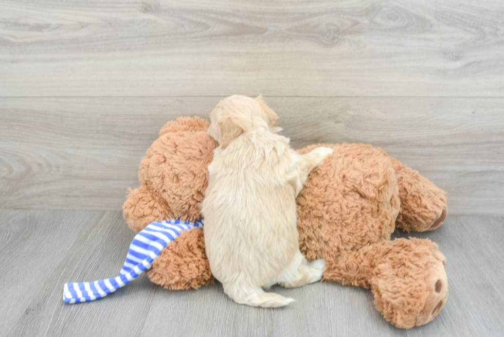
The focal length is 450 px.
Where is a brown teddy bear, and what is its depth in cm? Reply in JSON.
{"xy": [323, 219], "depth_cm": 59.5}
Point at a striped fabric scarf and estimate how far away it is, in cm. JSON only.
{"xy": [132, 261], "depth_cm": 60.2}
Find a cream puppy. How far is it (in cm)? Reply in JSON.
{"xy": [255, 205], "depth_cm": 55.0}
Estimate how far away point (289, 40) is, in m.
0.657
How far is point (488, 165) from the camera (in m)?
0.716
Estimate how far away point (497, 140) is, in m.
0.700
